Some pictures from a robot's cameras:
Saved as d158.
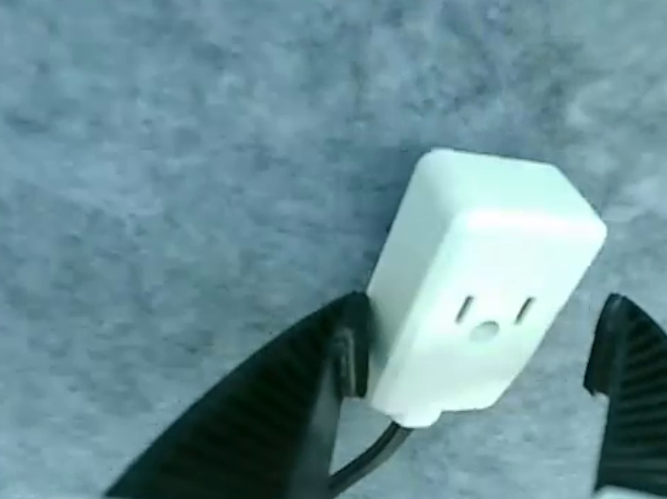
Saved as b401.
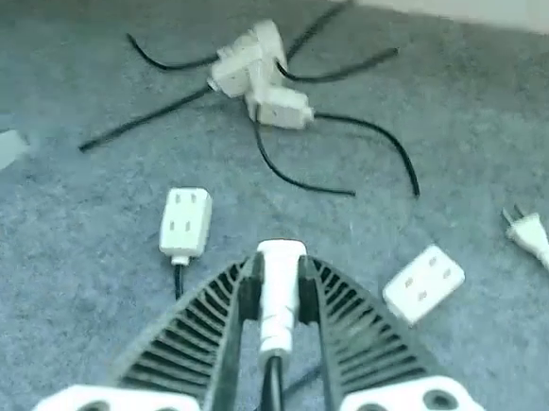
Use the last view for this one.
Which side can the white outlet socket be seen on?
left
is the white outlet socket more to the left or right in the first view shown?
right
